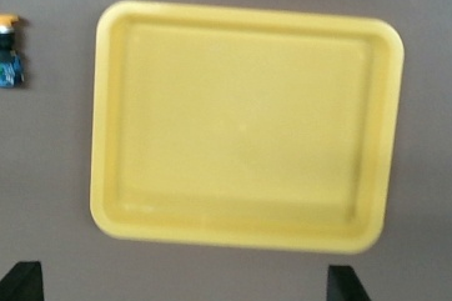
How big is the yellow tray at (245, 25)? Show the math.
Actual span ≈ 33.3 cm
Edges: (93, 117), (393, 138)
Span in pixels = √((393 − 93)² + (138 − 117)²) = 301 px
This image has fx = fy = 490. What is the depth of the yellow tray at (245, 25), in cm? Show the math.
Distance = focal length × actual span ÷ span in pixels = 490 × 33.3 ÷ 301 = 54.2 cm
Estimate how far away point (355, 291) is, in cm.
12.9
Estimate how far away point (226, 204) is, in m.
0.569
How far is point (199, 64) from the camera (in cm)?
54.7
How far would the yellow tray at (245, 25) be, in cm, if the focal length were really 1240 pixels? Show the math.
Distance = focal length × actual span ÷ span in pixels = 1240 × 33.3 ÷ 301 = 137.2 cm
